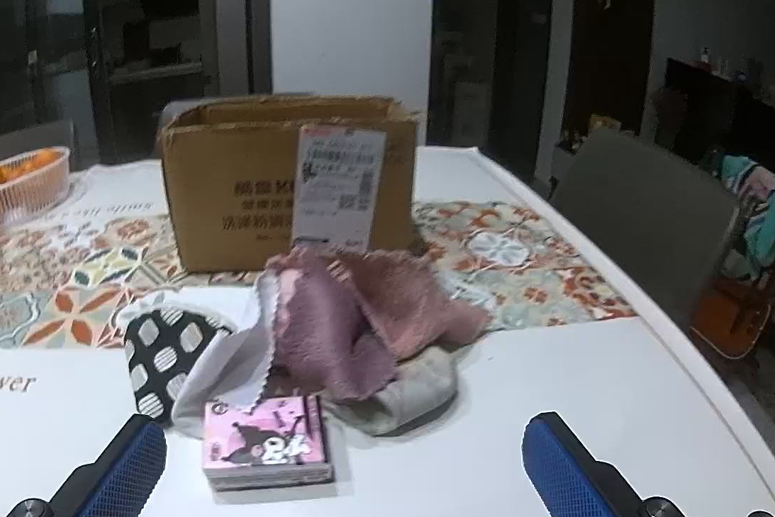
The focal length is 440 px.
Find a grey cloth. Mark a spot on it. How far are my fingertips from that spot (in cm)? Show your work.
Where the fingertips would meet: at (346, 408), depth ≈ 12.9 cm
Grey cloth: at (408, 396), depth ≈ 26.2 cm
Forward = object depth - fingertip depth = 26.2 - 12.9 = 13.3 cm
Right of the fingertips ≈ 3.9 cm
Down from the fingertips ≈ 3.0 cm
Straight-line distance = sqrt(forward^2 + right^2 + down^2) = sqrt(13.3^2 + 3.9^2 + 3.0^2) = 14.2 cm
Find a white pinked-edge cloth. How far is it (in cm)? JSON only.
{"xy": [230, 368], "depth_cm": 25.4}
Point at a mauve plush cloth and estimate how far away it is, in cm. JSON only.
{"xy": [358, 318], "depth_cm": 29.1}
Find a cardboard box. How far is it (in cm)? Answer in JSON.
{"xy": [285, 182], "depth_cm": 37.9}
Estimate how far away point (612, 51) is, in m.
2.034
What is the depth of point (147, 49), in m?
3.139
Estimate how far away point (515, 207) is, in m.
0.586
